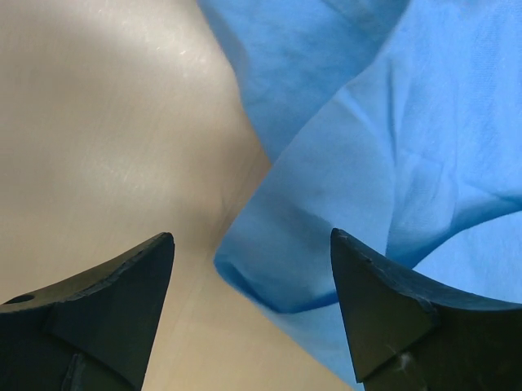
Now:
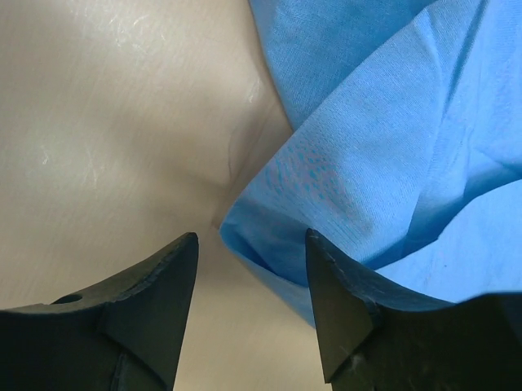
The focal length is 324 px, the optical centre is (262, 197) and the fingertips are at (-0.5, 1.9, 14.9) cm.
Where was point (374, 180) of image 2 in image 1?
[338, 219]
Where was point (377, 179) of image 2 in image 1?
[340, 218]
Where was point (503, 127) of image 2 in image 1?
[492, 161]
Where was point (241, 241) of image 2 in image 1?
[230, 271]
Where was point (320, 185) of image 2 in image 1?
[294, 219]
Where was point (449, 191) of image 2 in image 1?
[431, 224]
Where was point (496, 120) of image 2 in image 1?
[483, 155]
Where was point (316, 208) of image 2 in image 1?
[292, 241]
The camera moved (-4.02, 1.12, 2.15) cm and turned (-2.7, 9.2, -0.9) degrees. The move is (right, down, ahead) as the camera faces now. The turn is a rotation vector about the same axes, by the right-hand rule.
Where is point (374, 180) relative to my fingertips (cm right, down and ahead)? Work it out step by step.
In image 1: (338, 219)
Lens distortion: small
With the camera's turn undone = (338, 219) rotated by (2.7, -9.2, 0.9) degrees = (284, 204)
Disparity in x = 284 - 374 = -90 px
Pixels from centre = 284 - 262 = 22 px
Depth = (focal length * move right - pixels from centre * move ahead) / disparity = (324 * (-4.02) - 22 * 2.15) / (-90) = (-1302.48 - 47.3) / (-90) = -1349.78 / (-90) = 15.0 cm
Right of the camera = (x - centre x) * depth / focal length = (374 - 262) * 15.0 / 324 = 5.2 cm
Down from the camera = (y - centre y) * depth / focal length = (180 - 197) * 15.0 / 324 = -0.8 cm
Offset = (right, down, depth) - fingertips = (5.2, -0.8, 15.0) - (-0.5, 1.9, 14.9) = (5.7, -2.7, 0.1) cm
Between the fingers? no
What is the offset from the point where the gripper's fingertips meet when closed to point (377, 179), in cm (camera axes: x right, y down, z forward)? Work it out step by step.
In image 1: (340, 218)
Lens distortion: small
With the camera's turn undone = (340, 218) rotated by (2.7, -9.2, 0.9) degrees = (286, 203)
Disparity in x = 286 - 377 = -91 px
Pixels from centre = 286 - 262 = 24 px
Depth = (focal length * move right - pixels from centre * move ahead) / disparity = (324 * (-4.02) - 24 * 2.15) / (-91) = (-1302.48 - 51.6) / (-91) = -1354.08 / (-91) = 14.9 cm
Right of the camera = (x - centre x) * depth / focal length = (377 - 262) * 14.9 / 324 = 5.3 cm
Down from the camera = (y - centre y) * depth / focal length = (179 - 197) * 14.9 / 324 = -0.8 cm
Offset = (right, down, depth) - fingertips = (5.3, -0.8, 14.9) - (-0.5, 1.9, 14.9) = (5.8, -2.7, 0.0) cm
Between the fingers? no
